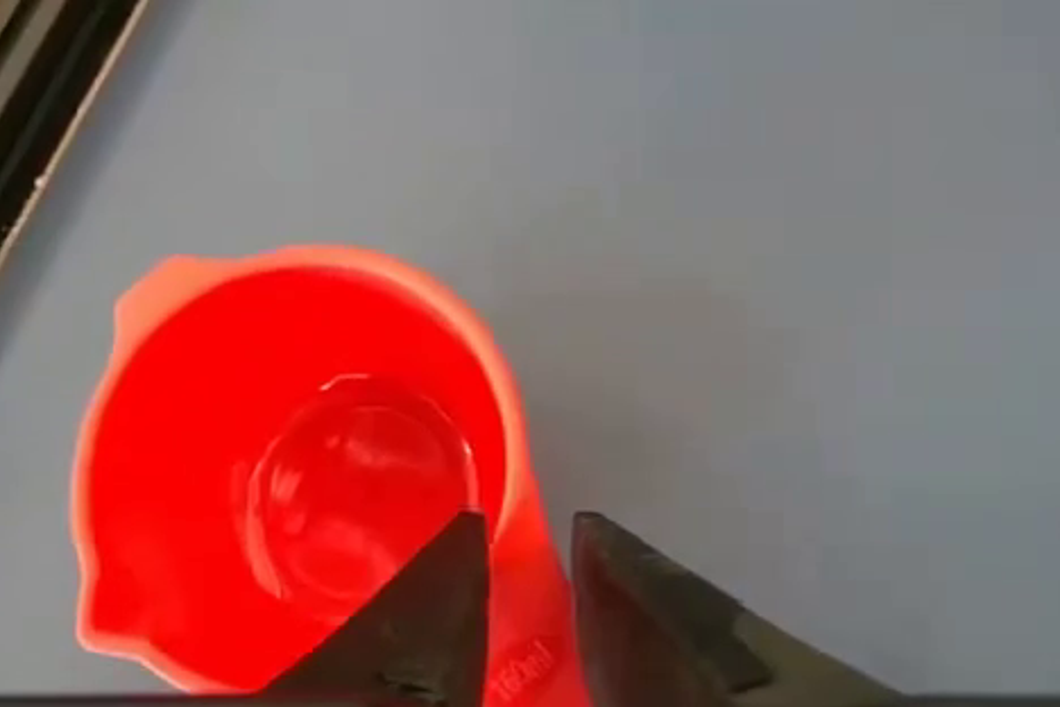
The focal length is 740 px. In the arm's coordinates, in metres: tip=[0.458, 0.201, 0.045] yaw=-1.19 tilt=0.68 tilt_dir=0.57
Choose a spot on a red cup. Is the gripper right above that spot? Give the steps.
Red cup: at (304, 420)
Spot straight below the gripper: (531, 542)
Offset right in the picture ≈ -0.046 m
Offset up in the picture ≈ 0.029 m
Picture right, in the arm's axes = (cos(yaw), sin(yaw)) = (cos(-1.19), sin(-1.19)) = (0.372, -0.928)
Picture up, in the arm's axes = (-sin(yaw), cos(yaw)) = (0.928, 0.372)
Move = offset right × picture right + offset up × picture up = -0.046 × (0.372, -0.928) + 0.029 × (0.928, 0.372) = (0.010, 0.053) m
New position = tip + move = (0.458, 0.201) + (0.010, 0.053) = (0.468, 0.254) m
Distance to move = √(0.010² + 0.053²) = 0.054 m
Lined up (within 0.02 m)? 0.054 ≥ 0.02, so no
